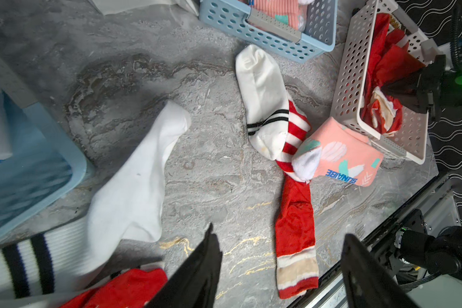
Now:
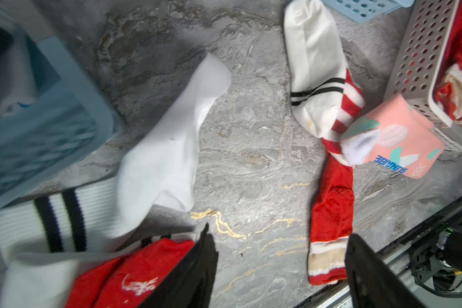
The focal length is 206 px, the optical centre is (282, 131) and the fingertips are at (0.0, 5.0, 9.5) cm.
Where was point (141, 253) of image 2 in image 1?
[111, 284]
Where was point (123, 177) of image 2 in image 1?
[93, 214]
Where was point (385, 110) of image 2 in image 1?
[322, 131]
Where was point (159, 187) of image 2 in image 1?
[128, 220]
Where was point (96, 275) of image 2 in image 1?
out of view
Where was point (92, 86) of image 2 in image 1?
[66, 137]
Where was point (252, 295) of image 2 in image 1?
out of view
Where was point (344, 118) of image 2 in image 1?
[294, 141]
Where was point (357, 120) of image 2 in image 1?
[304, 142]
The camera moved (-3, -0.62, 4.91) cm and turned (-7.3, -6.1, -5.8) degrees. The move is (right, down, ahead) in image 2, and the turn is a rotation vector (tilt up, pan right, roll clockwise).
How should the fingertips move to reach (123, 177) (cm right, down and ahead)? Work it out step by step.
Match in image 1: (93, 214)
Lens distortion: small, but non-square pixels can throw off triangulation
Estimated depth ≈ 17.5 cm
Right of the camera ≈ -13.5 cm
Down from the camera ≈ 3.7 cm
From the fingertips = (right, down, depth) − fingertips = (-13.5, 3.7, 17.5) − (0.0, 5.0, 9.5) = (-13.5, -1.3, 8.0) cm
Between the fingers? no
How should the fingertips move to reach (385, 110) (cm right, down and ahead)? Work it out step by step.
Match in image 1: (322, 131)
Lens distortion: small
Corrected for the turn = (322, 131) rotated by (7.3, 6.1, 5.8) degrees = (347, 110)
Disparity in x = 347 − 385 = -38 px
Pixels from centre = 347 − 282 = 65 px
Depth = (focal length × move right − pixels from centre × move ahead) / disparity = (206 × (-3) − 65 × 4.91) / (-38) = (-618 − 319.15) / (-38) = -937.15 / (-38) = 24.7 cm
Right of the camera ≈ 12.4 cm
Down from the camera ≈ -2.3 cm
From the fingertips = (right, down, depth) − fingertips = (12.4, -2.3, 24.7) − (0.0, 5.0, 9.5) = (12.4, -7.3, 15.2) cm
Between the fingers? no
